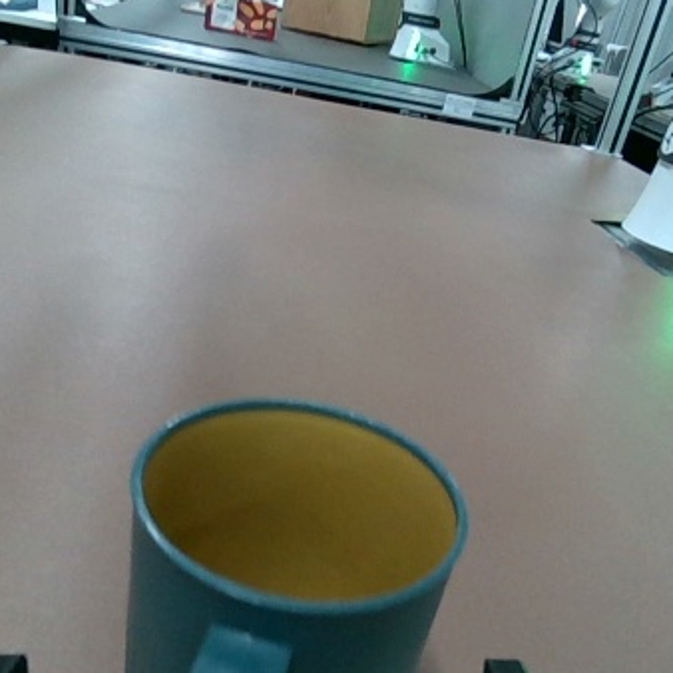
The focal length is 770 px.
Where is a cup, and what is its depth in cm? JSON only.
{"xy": [297, 530], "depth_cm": 23.1}
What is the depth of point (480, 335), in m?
0.543
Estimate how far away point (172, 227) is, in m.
0.638
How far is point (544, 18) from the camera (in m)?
1.896
